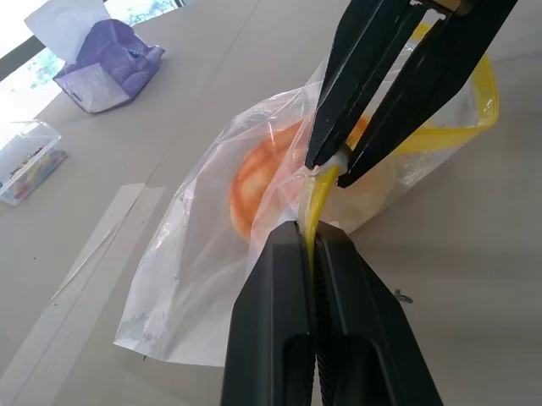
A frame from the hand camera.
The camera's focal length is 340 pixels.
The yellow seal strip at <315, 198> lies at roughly 0.087 m from the camera.
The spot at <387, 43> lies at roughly 0.085 m from the camera.
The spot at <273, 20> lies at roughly 0.428 m from the camera.
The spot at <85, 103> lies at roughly 0.441 m from the camera.
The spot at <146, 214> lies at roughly 0.263 m from the camera.
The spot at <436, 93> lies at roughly 0.091 m from the camera.
